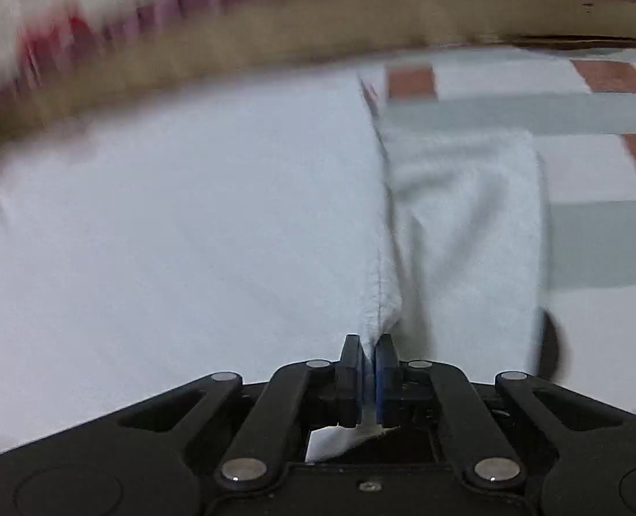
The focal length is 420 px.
**Question:** Where along the depth axis is the shirt at (173, 224), counting from the camera, in mm? Number only.
**Answer:** 292

**Question:** I want to know how far the spot at (541, 308) is from the camera. Give it in mm. Number only.
**Answer:** 181

**Question:** Does the spot at (58, 343) lie beyond 140 mm of the camera?
**Answer:** yes

**Question:** Which one's nearer, the spot at (338, 199) or the spot at (18, 160)?
**Answer:** spot at (338, 199)

**Question:** Could you estimate how far the spot at (186, 135) is from the camera, in mm? Number only.
**Answer:** 370

